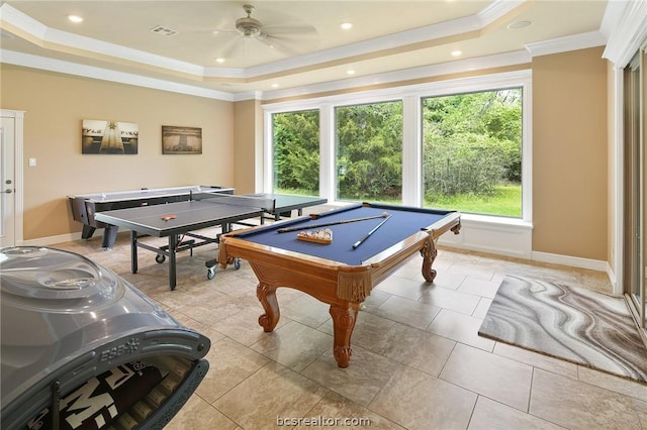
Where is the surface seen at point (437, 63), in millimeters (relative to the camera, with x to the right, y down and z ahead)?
(1808, -2419, 5418)

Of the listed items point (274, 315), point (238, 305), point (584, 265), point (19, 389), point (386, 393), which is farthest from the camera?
point (584, 265)

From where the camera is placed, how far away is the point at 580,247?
444 centimetres

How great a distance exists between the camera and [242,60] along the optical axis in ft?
19.7

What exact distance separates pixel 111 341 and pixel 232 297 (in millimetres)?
2934

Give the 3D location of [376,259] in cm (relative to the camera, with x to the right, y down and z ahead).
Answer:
(33, 28, 209)

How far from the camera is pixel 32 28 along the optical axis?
4418mm

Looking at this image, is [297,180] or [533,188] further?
[297,180]

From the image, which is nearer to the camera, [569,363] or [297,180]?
[569,363]

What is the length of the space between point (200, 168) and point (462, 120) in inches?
216

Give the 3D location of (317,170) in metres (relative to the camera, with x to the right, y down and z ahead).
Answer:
(-0.12, -0.98, 7.40)

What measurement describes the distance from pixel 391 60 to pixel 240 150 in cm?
440

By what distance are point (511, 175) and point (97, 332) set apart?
570cm

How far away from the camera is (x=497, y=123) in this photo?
528 centimetres

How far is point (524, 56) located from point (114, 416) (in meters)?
5.86

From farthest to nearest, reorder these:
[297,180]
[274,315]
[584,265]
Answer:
[297,180], [584,265], [274,315]

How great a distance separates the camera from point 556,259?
4613 millimetres

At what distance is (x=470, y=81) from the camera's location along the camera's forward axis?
5277 millimetres

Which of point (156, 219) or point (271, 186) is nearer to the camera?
point (156, 219)

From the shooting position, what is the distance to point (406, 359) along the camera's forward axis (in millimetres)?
2393

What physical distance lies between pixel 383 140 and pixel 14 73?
5921mm

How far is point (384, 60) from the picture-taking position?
5184 millimetres

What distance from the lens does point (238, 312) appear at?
3152 millimetres
